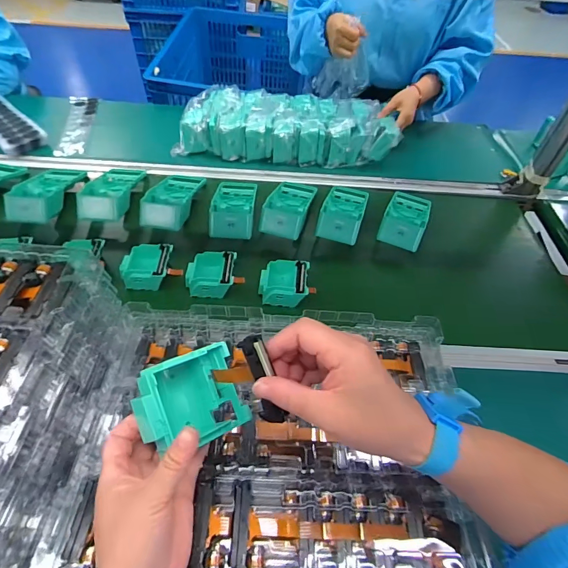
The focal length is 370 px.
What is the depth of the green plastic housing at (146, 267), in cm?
62.6
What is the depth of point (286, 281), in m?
0.602
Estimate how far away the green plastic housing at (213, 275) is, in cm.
62.2
